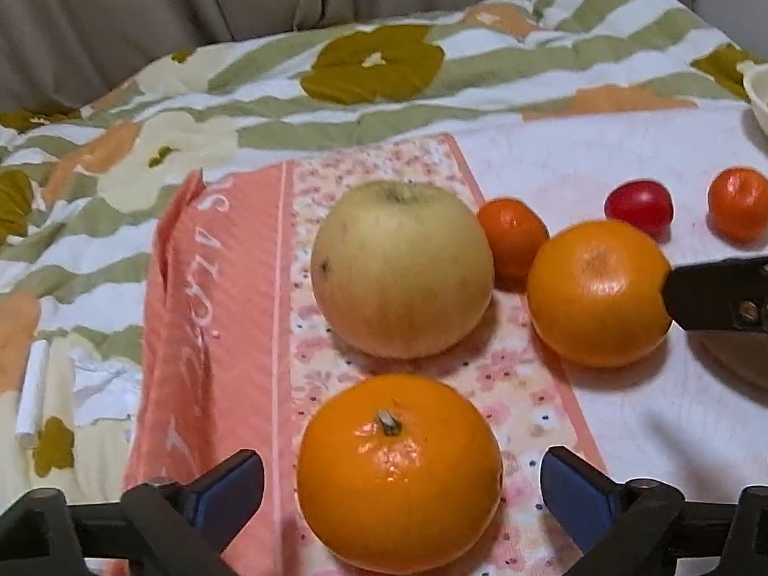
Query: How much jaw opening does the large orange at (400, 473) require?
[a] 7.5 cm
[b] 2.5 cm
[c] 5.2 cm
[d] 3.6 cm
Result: [c] 5.2 cm
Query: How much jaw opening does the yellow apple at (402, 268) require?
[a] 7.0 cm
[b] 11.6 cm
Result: [a] 7.0 cm
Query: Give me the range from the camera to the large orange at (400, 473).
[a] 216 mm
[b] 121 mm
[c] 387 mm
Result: [b] 121 mm
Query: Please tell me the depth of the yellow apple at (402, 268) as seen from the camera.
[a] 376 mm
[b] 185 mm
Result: [b] 185 mm
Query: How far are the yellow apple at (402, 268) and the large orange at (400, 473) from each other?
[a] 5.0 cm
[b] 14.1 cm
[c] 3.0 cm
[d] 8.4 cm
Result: [d] 8.4 cm
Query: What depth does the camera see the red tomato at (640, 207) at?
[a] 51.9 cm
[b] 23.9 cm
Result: [b] 23.9 cm
